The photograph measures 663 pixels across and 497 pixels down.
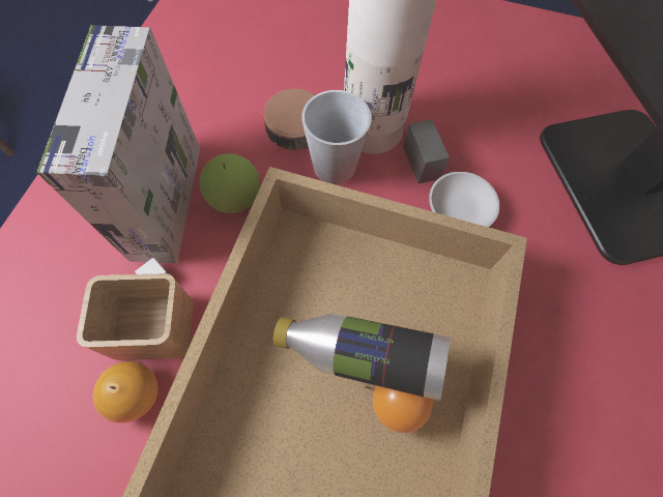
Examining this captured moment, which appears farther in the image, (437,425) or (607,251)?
(607,251)

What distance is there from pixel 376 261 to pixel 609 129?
394mm

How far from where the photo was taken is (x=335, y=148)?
509 millimetres

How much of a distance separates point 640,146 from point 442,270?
12.13 inches

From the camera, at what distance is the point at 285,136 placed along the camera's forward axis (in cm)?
59.1

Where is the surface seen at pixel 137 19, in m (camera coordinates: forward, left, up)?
(1.897, 0.828, 0.978)

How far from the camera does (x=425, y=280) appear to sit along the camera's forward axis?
0.542 meters

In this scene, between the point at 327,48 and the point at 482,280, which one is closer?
the point at 482,280

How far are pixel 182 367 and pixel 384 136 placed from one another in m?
0.374

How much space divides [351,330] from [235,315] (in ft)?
0.532

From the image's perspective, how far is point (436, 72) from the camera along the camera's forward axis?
26.92 inches

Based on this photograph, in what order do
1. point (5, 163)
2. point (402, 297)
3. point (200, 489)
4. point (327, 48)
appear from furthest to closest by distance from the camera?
point (5, 163) → point (327, 48) → point (402, 297) → point (200, 489)

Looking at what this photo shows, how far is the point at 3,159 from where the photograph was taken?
1.595 metres

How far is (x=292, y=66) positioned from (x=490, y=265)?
16.45 inches

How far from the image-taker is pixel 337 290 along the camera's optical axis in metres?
0.534

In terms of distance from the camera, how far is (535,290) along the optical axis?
1.778 feet

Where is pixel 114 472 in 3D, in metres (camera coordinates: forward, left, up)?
(0.454, 0.221, -0.229)

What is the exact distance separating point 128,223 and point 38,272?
184mm

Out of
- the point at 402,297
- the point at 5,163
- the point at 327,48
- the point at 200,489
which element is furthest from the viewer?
the point at 5,163

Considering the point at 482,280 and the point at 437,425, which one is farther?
the point at 482,280

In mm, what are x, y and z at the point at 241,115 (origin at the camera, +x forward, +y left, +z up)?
(644, 130, 193)

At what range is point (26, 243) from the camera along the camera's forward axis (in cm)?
55.6

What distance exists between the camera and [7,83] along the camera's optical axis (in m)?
1.741
